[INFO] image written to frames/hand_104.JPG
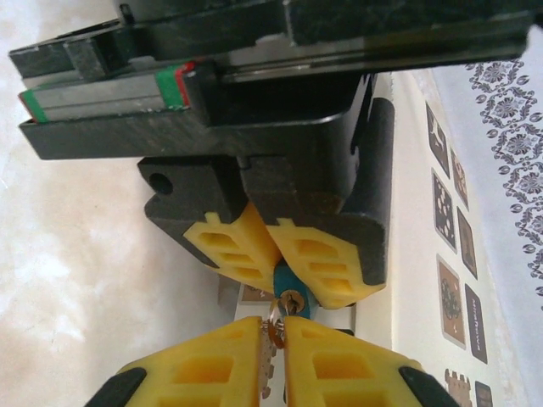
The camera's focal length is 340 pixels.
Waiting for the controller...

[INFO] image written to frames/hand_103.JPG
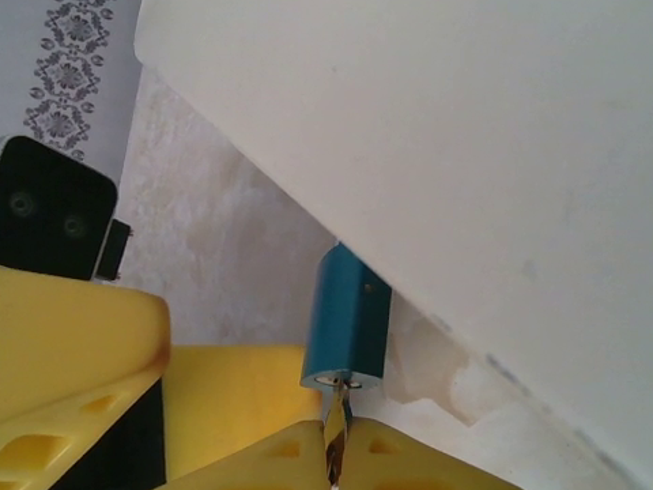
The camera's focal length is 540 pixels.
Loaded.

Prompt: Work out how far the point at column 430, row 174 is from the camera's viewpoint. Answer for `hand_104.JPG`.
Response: 18.6cm

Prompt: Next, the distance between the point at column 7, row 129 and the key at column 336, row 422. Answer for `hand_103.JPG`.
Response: 65.3cm

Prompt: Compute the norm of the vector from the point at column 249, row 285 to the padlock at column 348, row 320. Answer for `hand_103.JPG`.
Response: 17.8cm

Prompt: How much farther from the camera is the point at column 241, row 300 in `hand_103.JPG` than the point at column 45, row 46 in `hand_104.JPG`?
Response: 20.7cm

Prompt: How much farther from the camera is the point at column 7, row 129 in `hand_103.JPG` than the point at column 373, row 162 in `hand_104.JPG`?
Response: 52.9cm

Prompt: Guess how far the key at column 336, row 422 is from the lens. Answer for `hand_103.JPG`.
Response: 8.7cm

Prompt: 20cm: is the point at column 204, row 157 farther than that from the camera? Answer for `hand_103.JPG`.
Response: yep

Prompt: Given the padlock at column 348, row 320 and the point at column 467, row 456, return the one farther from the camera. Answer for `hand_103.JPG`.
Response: the point at column 467, row 456

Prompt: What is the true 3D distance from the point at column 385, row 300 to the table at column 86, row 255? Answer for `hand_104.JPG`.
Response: 13.9cm

